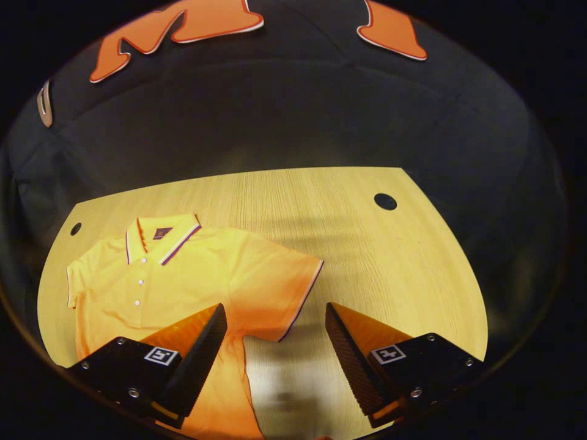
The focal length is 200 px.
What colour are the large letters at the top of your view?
The large letters are orange.
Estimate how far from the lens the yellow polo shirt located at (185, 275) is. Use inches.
10.0 inches.
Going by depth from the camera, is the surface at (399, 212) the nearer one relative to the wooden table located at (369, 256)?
No.
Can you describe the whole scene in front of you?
I see a short-sleeved polo shirt laid out on a light wooden table, with my two gripper fingers reaching in from the bottom of the view. Behind the table is a dark cloth-like backdrop with parts of large orange letters along the top.
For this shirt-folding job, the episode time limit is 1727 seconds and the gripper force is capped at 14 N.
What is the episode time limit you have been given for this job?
The episode time limit is 1727 seconds.
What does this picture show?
It shows a short-sleeved collared shirt lying on a wooden table beneath my open gripper, with a dark backdrop behind.
